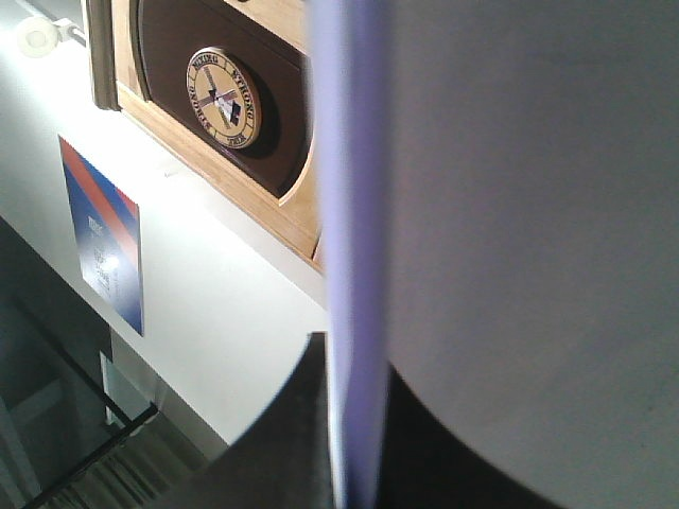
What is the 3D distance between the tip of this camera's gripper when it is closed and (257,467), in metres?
0.055

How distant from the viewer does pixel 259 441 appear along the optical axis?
7.4 cm

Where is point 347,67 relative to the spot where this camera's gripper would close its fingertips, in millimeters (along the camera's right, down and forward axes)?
(2, -89, 60)

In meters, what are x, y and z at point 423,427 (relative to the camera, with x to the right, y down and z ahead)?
(0.012, 0.028, 0.079)

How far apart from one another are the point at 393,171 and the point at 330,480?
1.418 feet

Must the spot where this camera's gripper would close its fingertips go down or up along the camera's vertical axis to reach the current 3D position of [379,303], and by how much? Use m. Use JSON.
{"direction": "down", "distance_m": 0.044}

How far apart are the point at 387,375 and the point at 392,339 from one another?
54.1cm

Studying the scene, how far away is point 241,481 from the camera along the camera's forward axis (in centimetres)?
6.3

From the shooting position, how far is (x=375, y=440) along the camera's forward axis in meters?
0.076

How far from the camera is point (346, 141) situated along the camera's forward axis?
0.278 feet

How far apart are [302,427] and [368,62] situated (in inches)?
6.13

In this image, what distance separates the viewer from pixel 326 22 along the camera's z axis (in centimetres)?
11.3

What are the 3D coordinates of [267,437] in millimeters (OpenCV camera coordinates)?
(-10, 28, 75)

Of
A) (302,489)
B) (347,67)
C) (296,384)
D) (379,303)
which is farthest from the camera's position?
(379,303)

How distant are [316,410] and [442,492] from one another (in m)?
0.027

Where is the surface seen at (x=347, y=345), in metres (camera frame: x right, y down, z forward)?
(0.001, 0.022, 0.108)

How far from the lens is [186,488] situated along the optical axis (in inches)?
2.44

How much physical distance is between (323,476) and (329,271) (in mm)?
31

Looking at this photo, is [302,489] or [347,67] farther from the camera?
[347,67]

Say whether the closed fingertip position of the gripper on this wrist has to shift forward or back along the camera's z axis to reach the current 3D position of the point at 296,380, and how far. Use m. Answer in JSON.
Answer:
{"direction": "back", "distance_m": 0.028}

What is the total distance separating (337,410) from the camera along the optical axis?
102mm

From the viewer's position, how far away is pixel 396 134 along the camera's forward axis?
1.513ft

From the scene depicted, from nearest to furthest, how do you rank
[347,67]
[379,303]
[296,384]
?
[296,384]
[347,67]
[379,303]

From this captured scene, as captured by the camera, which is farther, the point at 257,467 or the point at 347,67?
the point at 347,67

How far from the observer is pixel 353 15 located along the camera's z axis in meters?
0.104
